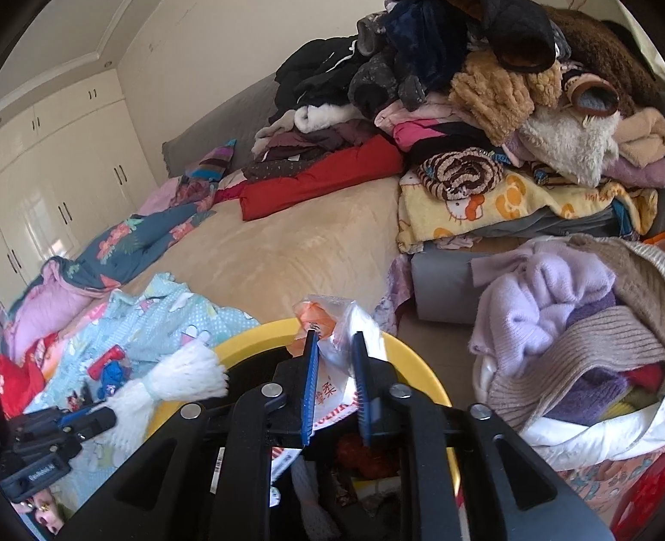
depth at the bin at pixel 259,336: 26.3 cm.
